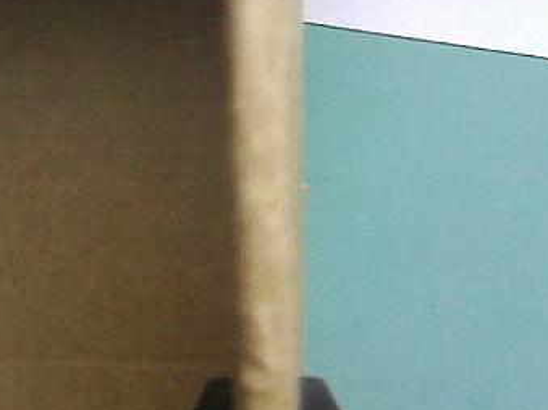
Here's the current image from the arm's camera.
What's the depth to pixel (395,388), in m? 0.479 m
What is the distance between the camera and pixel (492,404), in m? 0.473 m
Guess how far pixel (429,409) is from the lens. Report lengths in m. 0.473 m
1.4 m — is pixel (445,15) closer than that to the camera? yes
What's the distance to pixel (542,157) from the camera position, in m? 0.546 m
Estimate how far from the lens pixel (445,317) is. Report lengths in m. 0.498 m
